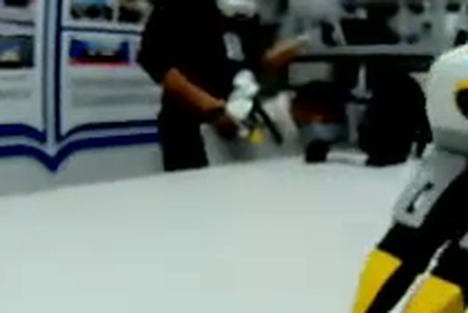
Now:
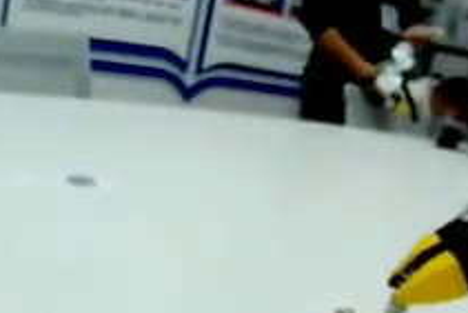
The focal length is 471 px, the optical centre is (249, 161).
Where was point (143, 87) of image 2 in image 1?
[5, 170]
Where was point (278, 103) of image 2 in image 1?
[140, 153]
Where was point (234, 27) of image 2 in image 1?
[83, 86]
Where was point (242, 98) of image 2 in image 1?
[104, 158]
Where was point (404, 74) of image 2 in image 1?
[253, 98]
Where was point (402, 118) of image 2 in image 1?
[261, 144]
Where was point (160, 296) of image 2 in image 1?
out of view
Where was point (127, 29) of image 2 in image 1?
out of view
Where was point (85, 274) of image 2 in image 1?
out of view
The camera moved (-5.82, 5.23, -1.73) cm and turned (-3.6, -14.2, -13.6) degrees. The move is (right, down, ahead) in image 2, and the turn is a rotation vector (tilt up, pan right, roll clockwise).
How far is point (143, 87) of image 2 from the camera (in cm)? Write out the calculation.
In image 1: (5, 170)
Lens distortion: too large to triangulate
Depth by eye ≈ 231.5 cm
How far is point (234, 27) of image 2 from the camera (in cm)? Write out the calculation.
In image 1: (83, 86)
Lens distortion: too large to triangulate
Depth by eye ≈ 243.9 cm
